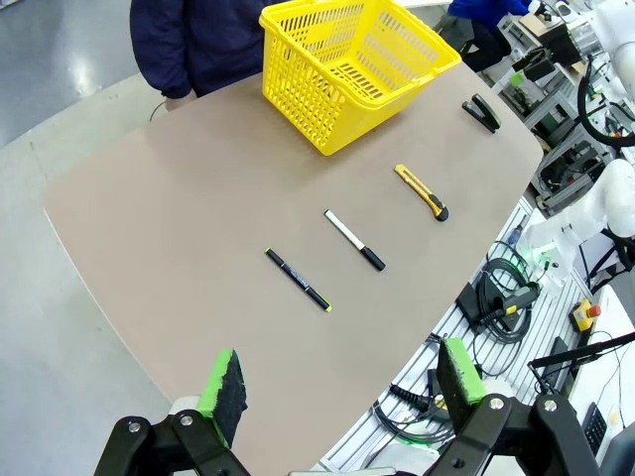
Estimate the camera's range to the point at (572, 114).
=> around 163.2 centimetres
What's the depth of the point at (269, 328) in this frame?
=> around 50.2 centimetres
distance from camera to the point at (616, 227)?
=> around 66.8 centimetres
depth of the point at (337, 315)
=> around 54.4 centimetres
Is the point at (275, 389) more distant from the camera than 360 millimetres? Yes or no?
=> yes
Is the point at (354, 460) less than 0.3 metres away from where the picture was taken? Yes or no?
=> no
